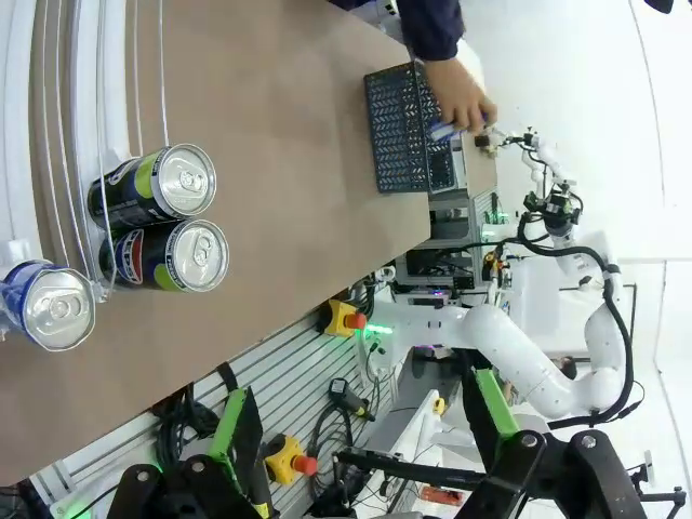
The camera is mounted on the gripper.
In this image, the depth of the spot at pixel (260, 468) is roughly 66.3 centimeters.
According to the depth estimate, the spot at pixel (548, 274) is 275.0 centimeters from the camera.
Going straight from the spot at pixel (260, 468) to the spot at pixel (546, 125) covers 439.0 centimeters.
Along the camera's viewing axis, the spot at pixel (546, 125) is 376.5 centimeters out.
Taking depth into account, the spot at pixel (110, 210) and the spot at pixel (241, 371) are 46.6 centimeters apart.
